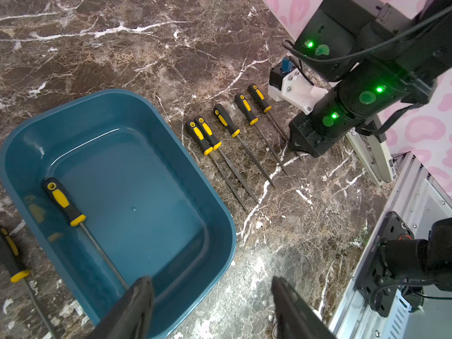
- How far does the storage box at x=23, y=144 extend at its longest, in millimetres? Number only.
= 247
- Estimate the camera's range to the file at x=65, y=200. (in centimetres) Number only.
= 23.4
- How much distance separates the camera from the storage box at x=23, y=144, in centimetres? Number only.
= 20.5
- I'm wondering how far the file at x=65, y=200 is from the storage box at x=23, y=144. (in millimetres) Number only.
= 68
